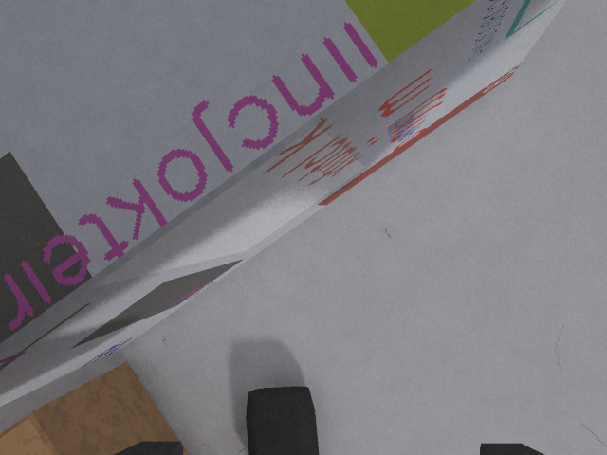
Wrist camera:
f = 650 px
the box located at (154, 157) depth (from camera): 2.9 inches
distance the plug located at (281, 422) to the box located at (154, 157): 4.2 inches
the plug located at (281, 422) depth (from camera): 6.4 inches
point (588, 348) z-depth: 6.3 inches
point (261, 245) range from camera: 6.2 inches
depth to point (412, 52): 2.7 inches
point (517, 377) z distance from camera: 6.4 inches
point (214, 427) depth from viewpoint: 6.9 inches
